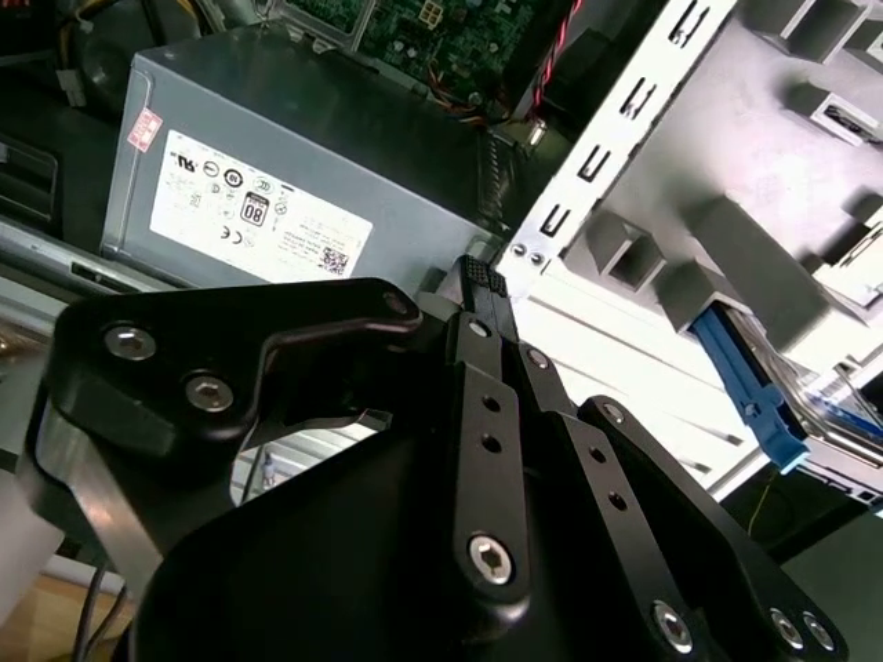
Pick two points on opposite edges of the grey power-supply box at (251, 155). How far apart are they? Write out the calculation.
Physical span ≈ 15.1 cm
Edge pixels: (117, 152), (478, 161)
Span in pixels = sqrt((478 - 117)^2 + (161 - 152)^2) = 361 px
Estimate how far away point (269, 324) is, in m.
0.090
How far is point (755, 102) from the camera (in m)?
0.313
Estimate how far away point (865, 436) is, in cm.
28.1
